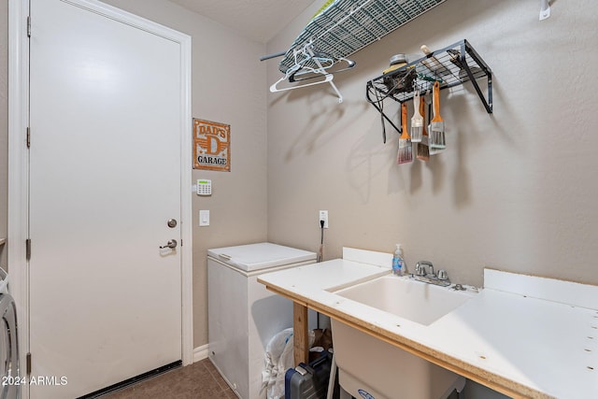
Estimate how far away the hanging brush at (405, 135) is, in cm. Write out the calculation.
Opposite edges: (405, 103), (404, 163)
Physical size across the line of sight ≈ 30.7 cm
Size in pixels = √((405 − 404)² + (163 − 103)²) = 60 px
Focal length ≈ 260 px
Distance = focal length × physical size ÷ size in pixels = 260 × 30.7 ÷ 60 = 133.0 cm
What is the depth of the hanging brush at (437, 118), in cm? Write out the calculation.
Opposite edges: (434, 82), (437, 151)
Physical size across the line of sight ≈ 31.1 cm
Size in pixels = √((437 − 434)² + (151 − 82)²) = 69 px
Distance = focal length × physical size ÷ size in pixels = 260 × 31.1 ÷ 69 = 117.2 cm
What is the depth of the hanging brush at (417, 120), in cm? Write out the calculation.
Opposite edges: (418, 92), (415, 142)
Physical size across the line of sight ≈ 23.9 cm
Size in pixels = √((418 − 415)² + (142 − 92)²) = 50 px
Distance = focal length × physical size ÷ size in pixels = 260 × 23.9 ÷ 50 = 124.3 cm
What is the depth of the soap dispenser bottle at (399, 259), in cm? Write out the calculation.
Opposite edges: (399, 243), (399, 276)
Physical size across the line of sight ≈ 17.6 cm
Size in pixels = 276 − 243 = 33 px
Distance = focal length × physical size ÷ size in pixels = 260 × 17.6 ÷ 33 = 138.7 cm
